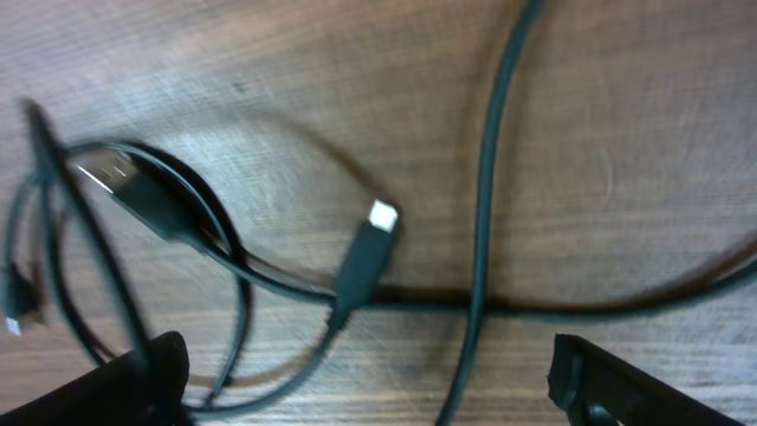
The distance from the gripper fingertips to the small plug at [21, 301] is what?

~163 mm.

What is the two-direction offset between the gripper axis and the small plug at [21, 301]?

Left by 149 mm, then down by 30 mm.

